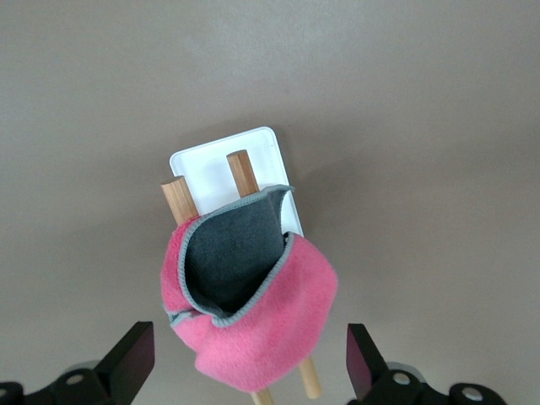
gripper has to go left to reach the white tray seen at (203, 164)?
yep
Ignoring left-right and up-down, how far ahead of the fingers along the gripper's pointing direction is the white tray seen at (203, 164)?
166 mm
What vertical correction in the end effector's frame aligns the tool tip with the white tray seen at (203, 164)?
up 89 mm
